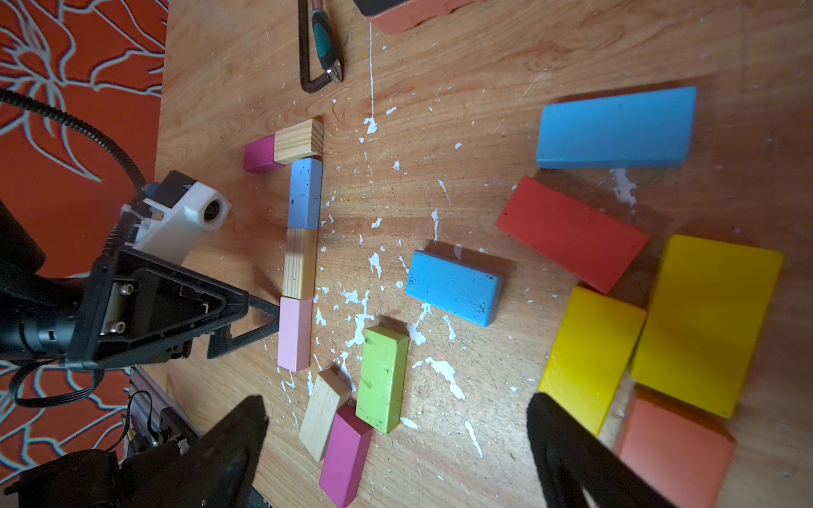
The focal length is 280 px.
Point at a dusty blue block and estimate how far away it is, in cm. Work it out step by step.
Location: (305, 193)
Opposite edges: (302, 228), (307, 158)
Size in the image = sqrt((307 - 302)^2 + (228 - 158)^2) = 70 px
Real size ≈ 6.1 cm
Distance = focal length * real size / size in the image = 280 * 6.1 / 70 = 24.4 cm
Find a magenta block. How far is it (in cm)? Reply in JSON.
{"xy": [259, 155], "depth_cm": 31.2}
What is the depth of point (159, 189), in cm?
25.0
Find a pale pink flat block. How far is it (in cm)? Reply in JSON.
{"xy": [293, 334], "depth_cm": 25.9}
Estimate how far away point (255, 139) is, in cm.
34.7
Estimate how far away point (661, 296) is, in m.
0.12
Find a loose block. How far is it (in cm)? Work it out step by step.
Location: (454, 286)
Opposite edges: (409, 274), (498, 303)
Size in the image = sqrt((498 - 409)^2 + (303 - 274)^2) = 94 px
Real size ≈ 5.9 cm
Distance = focal length * real size / size in the image = 280 * 5.9 / 94 = 17.6 cm
